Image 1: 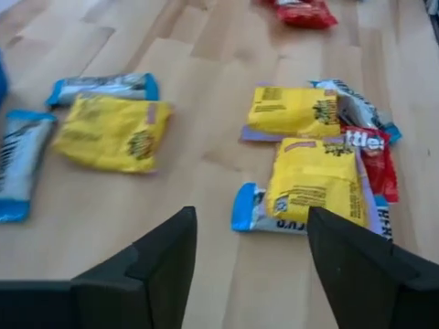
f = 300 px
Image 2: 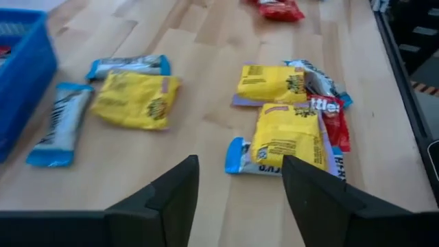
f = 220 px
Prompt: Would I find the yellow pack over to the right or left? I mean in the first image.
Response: left

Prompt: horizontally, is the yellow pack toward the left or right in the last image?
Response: left

